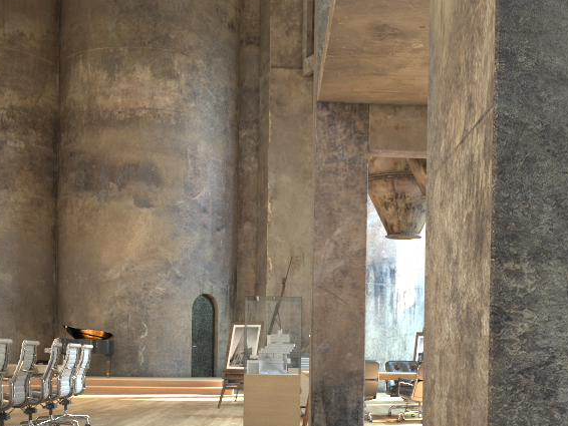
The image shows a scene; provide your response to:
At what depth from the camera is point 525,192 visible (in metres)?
2.53

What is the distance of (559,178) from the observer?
254 cm

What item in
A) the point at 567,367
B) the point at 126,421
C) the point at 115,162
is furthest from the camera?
the point at 115,162

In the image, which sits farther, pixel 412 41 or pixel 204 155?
pixel 204 155

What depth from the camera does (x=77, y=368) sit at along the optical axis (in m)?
10.5

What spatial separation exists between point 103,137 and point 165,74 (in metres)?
2.32

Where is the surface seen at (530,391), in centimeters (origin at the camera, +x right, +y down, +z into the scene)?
(70, 50, 244)

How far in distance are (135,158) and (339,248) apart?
14644 millimetres

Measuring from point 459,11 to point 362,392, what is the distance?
290 inches

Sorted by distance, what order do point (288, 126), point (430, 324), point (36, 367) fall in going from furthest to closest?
point (288, 126) > point (36, 367) > point (430, 324)

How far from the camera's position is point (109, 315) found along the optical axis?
23498mm

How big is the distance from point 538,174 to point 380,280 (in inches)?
843

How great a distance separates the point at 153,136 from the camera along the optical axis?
2421 cm

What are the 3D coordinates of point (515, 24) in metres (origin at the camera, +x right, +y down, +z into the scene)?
(0.66, -0.53, 2.61)

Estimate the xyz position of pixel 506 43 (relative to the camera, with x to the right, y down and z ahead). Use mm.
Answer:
(634, -476, 2603)

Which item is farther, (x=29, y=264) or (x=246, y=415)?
(x=29, y=264)

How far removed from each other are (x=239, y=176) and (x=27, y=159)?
5.74 meters

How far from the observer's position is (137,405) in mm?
15740

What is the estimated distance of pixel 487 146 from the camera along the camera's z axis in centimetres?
263

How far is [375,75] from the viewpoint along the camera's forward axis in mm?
9538

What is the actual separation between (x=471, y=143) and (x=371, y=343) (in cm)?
2099

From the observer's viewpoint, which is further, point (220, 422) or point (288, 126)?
point (288, 126)

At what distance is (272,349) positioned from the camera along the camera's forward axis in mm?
27406
